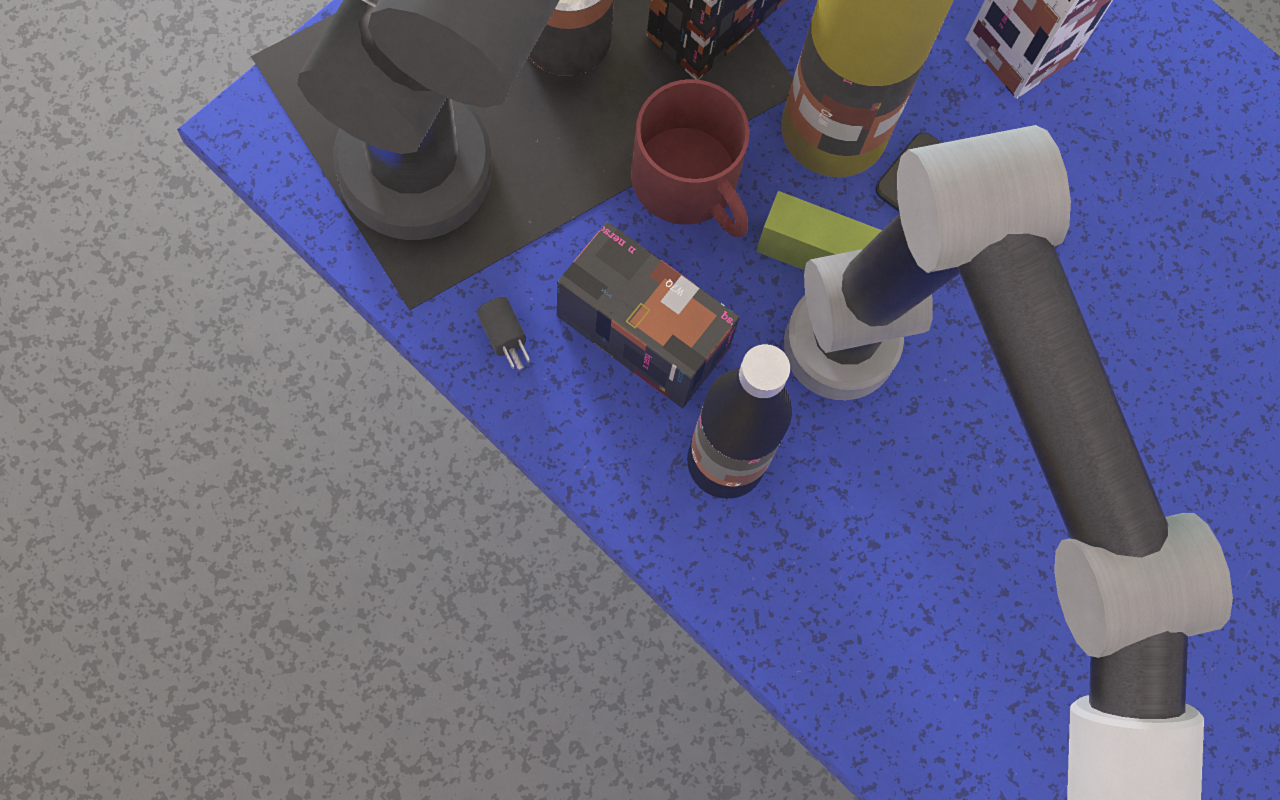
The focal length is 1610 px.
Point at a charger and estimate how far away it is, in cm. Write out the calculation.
Pixel: (503, 329)
Edges: (489, 301), (522, 368)
Size in the image = √((522 − 489)² + (368 − 301)²) = 75 px
Real size ≈ 5.7 cm
Distance from the camera = focal length × real size / size in the image = 1610 × 5.7 / 75 = 122.4 cm
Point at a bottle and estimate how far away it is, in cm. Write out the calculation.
Pixel: (741, 424)
Edges: (704, 401), (781, 439)
Size in the image = √((781 − 704)² + (439 − 401)²) = 86 px
Real size ≈ 5.8 cm
Distance from the camera = focal length × real size / size in the image = 1610 × 5.8 / 86 = 108.6 cm
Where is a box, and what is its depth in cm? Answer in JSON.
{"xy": [645, 314], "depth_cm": 117.1}
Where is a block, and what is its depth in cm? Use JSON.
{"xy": [809, 232], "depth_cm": 122.6}
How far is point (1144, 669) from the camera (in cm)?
87.9
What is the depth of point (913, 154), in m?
0.862
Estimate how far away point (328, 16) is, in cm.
131.0
